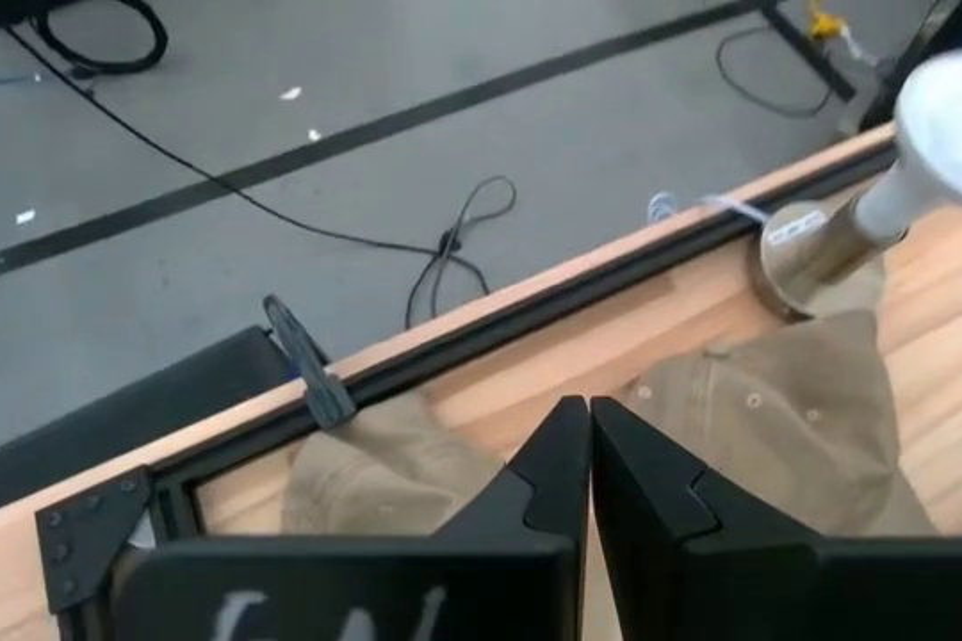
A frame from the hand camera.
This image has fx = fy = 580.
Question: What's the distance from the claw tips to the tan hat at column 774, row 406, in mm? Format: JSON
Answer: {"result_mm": 252}

